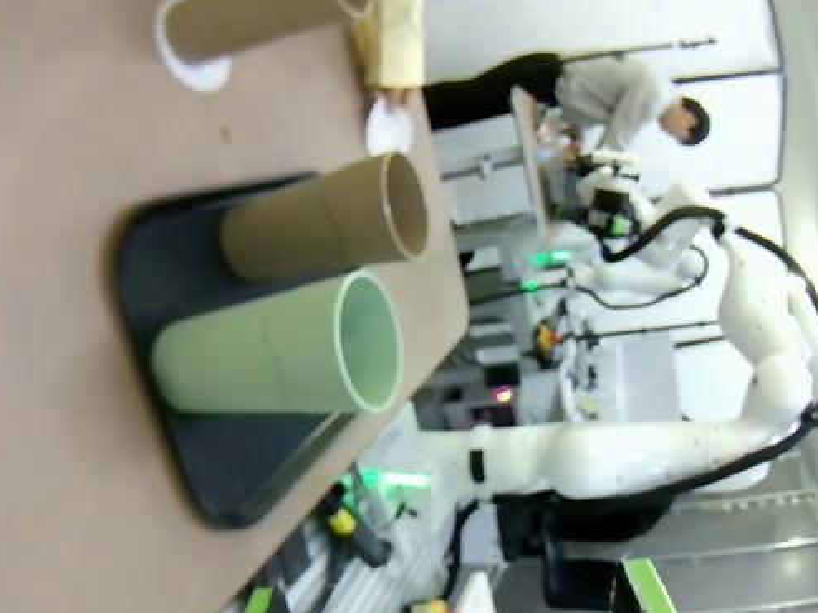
mint cup position in the image ... (x=279, y=366)
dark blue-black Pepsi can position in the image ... no dark blue-black Pepsi can in view
can see the taupe cup ... 1
black tray position in the image ... (x=171, y=275)
